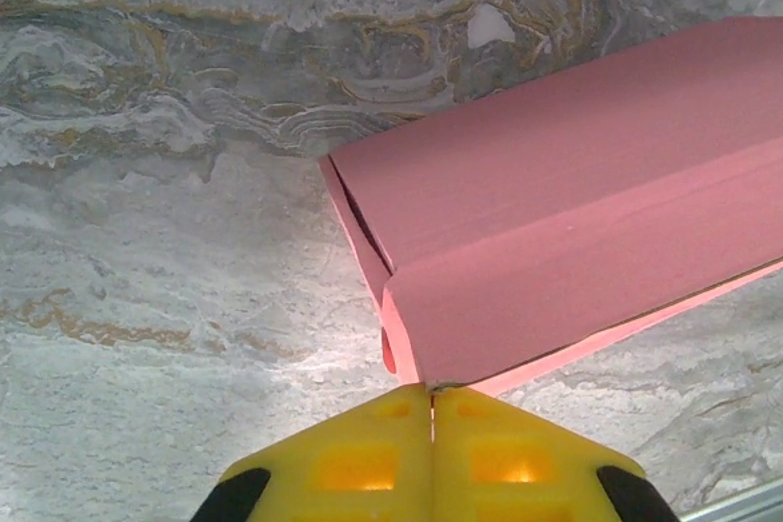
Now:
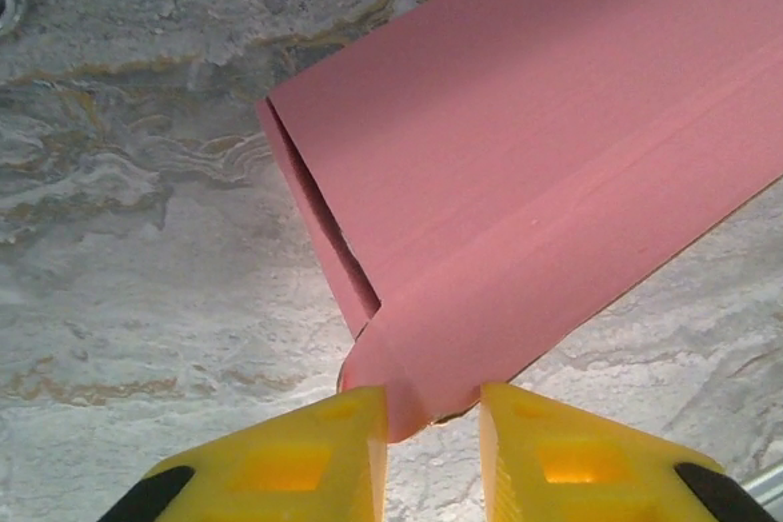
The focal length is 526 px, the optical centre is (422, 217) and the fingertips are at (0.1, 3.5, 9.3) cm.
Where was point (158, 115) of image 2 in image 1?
[225, 68]
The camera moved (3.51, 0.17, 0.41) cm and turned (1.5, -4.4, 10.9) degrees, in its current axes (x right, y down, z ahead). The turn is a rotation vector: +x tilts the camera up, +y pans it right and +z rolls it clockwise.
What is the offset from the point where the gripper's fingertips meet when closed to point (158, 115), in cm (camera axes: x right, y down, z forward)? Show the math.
In image 1: (225, 68)
Lens distortion: small
With the camera's turn undone = (225, 68) rotated by (-1.5, 4.4, -10.9) degrees = (248, 121)
Disparity in x = 248 - 158 = 90 px
Pixels from centre = 248 - 422 = -174 px
Depth = (focal length × move right - pixels from centre × move ahead) / disparity = (526 × 3.51 - (-174) × 0.41) / 90 = (1846.26 - (-71.34)) / 90 = 1917.6 / 90 = 21.3 cm
Right of the camera = (x - centre x) × depth / focal length = (158 - 422) × 21.3 / 526 = -10.7 cm
Down from the camera = (y - centre y) × depth / focal length = (115 - 217) × 21.3 / 526 = -4.1 cm
Offset = (right, down, depth) - fingertips = (-10.7, -4.1, 21.3) - (0.1, 3.5, 9.3) = (-10.8, -7.6, 12.0) cm
Between the fingers? no
